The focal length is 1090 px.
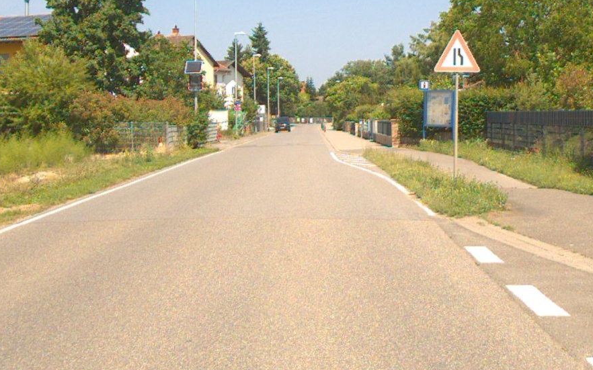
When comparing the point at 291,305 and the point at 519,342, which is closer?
the point at 519,342

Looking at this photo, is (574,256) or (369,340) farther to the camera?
(574,256)

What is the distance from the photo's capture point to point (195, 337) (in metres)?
7.66

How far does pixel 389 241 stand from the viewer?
13.6m

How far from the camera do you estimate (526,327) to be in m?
8.04

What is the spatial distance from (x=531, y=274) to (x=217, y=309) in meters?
3.44

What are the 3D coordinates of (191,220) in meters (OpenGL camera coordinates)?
(-1.51, -0.49, -15.89)

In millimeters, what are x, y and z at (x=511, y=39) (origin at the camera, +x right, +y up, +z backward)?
(10997, 7065, -54796)

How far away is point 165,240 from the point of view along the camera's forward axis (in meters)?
13.5

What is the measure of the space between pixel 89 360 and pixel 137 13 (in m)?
51.8

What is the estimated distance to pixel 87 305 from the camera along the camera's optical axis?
29.5 feet

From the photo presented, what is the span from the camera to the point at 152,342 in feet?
24.5

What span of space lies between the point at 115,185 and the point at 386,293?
55.1 ft

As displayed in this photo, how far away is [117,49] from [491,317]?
50.2 m

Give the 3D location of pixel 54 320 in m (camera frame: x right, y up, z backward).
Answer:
(-1.84, -0.98, -8.43)

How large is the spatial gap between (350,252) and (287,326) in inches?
168

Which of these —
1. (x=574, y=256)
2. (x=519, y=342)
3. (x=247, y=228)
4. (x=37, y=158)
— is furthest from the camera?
(x=37, y=158)

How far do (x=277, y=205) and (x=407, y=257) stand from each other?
6689 mm

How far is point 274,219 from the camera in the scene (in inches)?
624

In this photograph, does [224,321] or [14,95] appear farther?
[14,95]

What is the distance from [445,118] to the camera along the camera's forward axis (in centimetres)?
4612

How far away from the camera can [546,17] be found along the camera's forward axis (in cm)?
5389

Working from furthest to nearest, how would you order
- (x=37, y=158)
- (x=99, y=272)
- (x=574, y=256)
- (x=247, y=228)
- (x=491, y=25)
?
1. (x=491, y=25)
2. (x=37, y=158)
3. (x=247, y=228)
4. (x=574, y=256)
5. (x=99, y=272)
